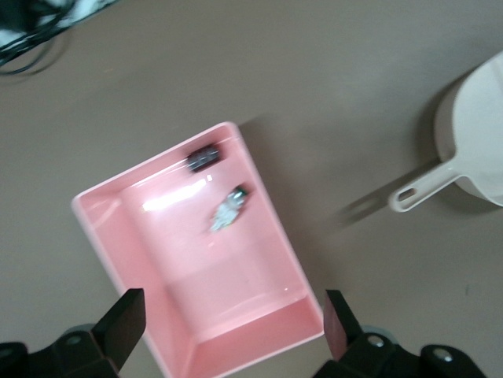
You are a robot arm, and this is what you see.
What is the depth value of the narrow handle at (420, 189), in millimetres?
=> 433mm
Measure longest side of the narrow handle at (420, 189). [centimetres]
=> 10.1cm
